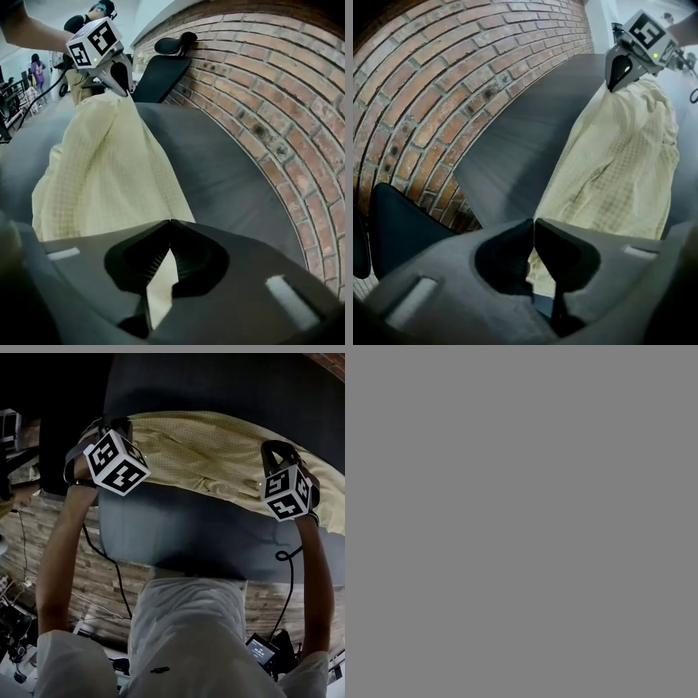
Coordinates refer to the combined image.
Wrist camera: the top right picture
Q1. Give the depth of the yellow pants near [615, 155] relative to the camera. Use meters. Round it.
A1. Estimated at 0.13 meters.

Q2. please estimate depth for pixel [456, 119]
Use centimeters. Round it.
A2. About 28 centimeters from the camera.

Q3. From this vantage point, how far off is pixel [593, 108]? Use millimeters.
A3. Estimated at 185 millimeters.

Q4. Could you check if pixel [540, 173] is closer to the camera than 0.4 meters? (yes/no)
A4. Yes

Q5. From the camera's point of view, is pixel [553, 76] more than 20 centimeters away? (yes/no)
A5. Yes

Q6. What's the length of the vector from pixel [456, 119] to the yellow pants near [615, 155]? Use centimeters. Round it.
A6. Just about 43 centimeters.

